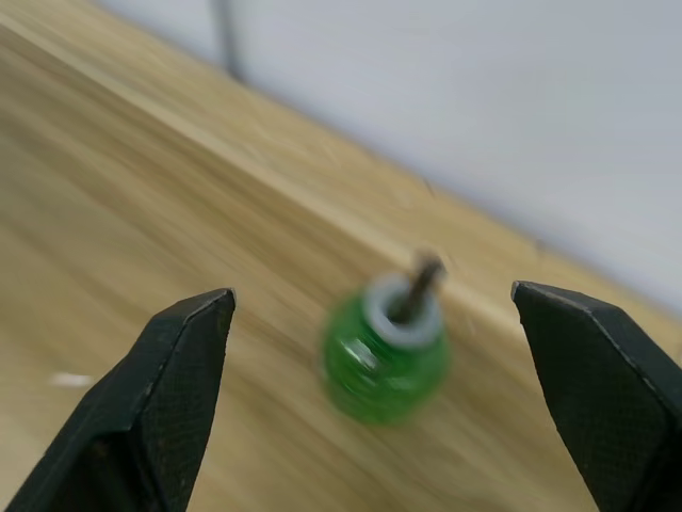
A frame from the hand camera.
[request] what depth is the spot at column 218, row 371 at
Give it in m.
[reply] Approximately 0.091m.
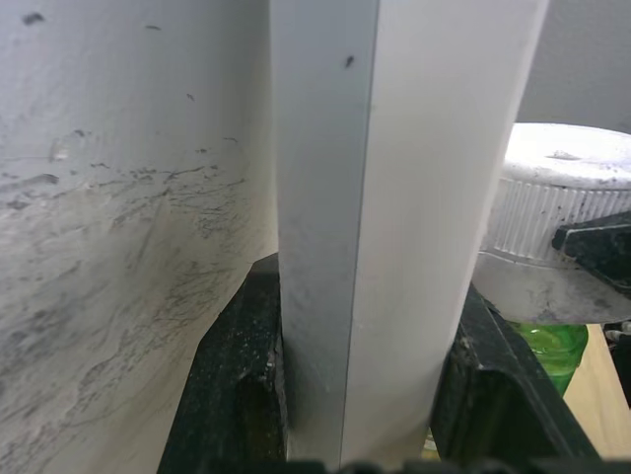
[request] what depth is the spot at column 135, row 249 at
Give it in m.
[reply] Approximately 0.089m.
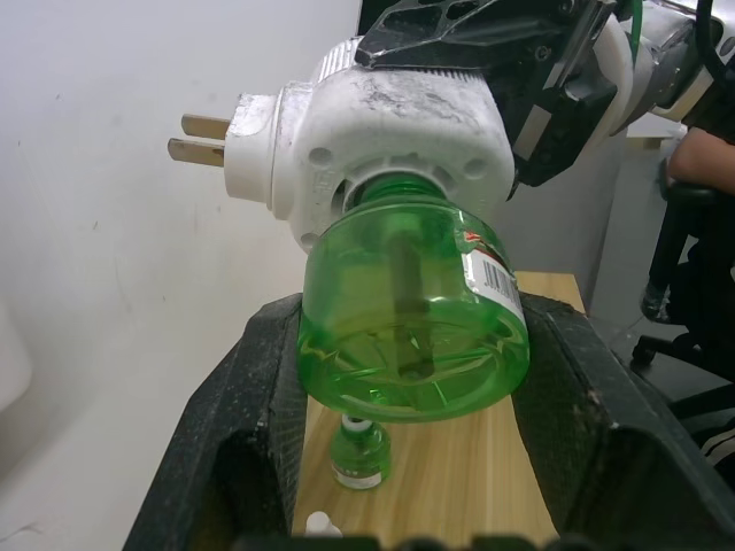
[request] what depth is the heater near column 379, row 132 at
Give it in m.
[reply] Approximately 0.095m.
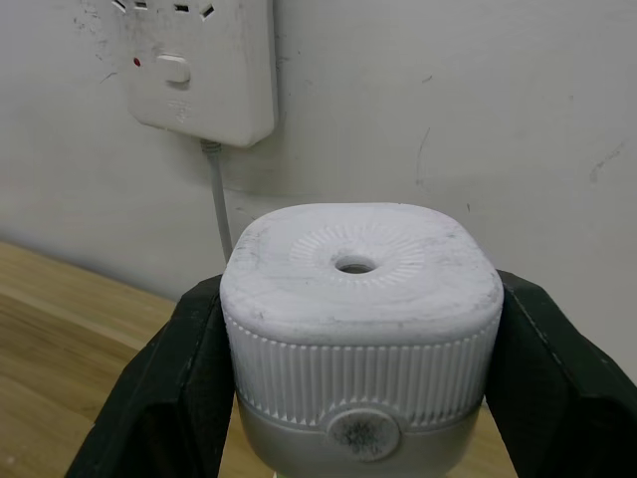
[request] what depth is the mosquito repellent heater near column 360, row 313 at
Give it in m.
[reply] Approximately 0.067m.
